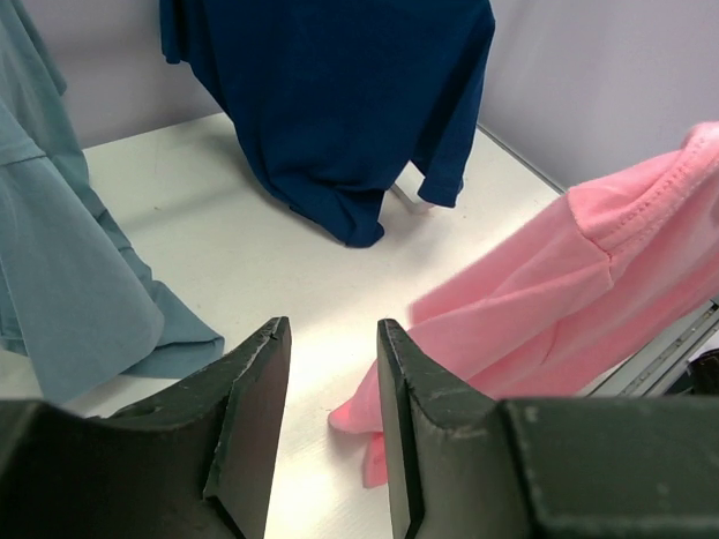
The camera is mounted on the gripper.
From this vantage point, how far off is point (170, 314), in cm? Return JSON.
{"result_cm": 52.3}
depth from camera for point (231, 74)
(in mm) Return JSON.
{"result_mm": 598}
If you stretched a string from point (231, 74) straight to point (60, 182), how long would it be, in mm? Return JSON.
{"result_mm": 376}
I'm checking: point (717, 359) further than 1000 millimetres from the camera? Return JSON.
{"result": false}
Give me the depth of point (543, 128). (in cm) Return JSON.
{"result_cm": 83.7}
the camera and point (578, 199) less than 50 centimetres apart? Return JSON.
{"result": true}
